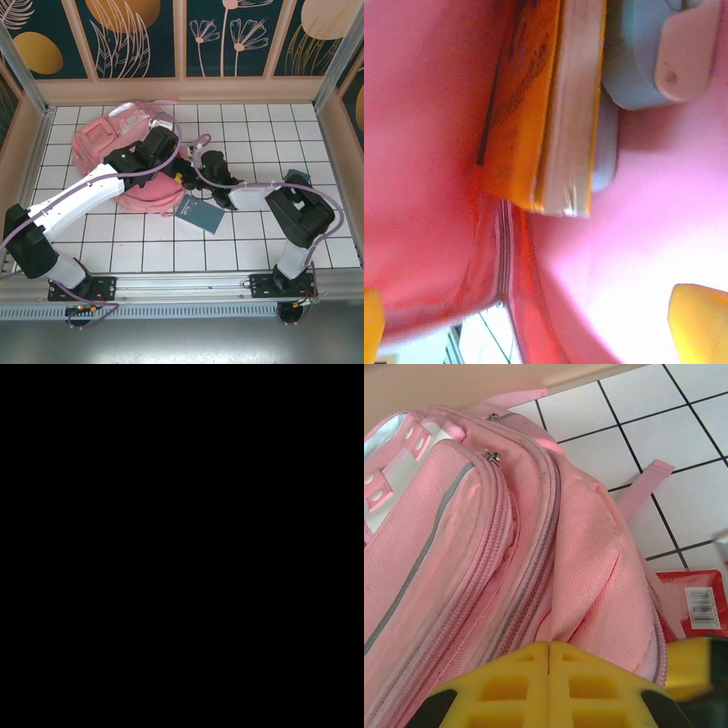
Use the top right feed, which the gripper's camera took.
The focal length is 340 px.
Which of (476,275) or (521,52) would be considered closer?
(521,52)

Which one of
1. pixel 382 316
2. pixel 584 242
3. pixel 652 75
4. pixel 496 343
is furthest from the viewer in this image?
pixel 496 343

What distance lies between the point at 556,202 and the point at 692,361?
7.6cm

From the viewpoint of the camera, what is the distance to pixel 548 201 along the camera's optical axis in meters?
0.143

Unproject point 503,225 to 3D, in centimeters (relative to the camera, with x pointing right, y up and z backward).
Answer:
(-3.4, -3.5, -26.7)

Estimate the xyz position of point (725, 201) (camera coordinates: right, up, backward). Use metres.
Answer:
(0.085, -0.009, -0.165)

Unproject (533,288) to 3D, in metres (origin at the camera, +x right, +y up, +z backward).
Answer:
(-0.011, -0.086, -0.271)

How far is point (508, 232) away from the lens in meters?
0.267

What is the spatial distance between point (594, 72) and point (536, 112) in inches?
1.22

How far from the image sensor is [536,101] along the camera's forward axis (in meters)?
0.156

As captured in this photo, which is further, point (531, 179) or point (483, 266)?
point (483, 266)

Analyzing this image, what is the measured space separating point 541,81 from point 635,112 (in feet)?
0.298

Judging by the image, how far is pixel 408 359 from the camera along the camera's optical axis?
62.4 cm

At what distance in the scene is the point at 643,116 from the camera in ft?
0.700

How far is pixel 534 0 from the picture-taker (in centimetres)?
17.4

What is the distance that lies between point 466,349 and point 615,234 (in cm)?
44.0

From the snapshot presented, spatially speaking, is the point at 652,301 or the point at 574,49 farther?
the point at 652,301

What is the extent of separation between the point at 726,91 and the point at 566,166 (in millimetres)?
93

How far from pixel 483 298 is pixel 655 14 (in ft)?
0.683

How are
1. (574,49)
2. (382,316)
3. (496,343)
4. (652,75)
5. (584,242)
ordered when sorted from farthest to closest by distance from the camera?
(496,343)
(584,242)
(652,75)
(574,49)
(382,316)

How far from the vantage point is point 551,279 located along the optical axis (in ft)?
0.883

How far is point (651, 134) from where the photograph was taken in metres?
0.207

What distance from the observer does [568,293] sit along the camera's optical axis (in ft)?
0.834
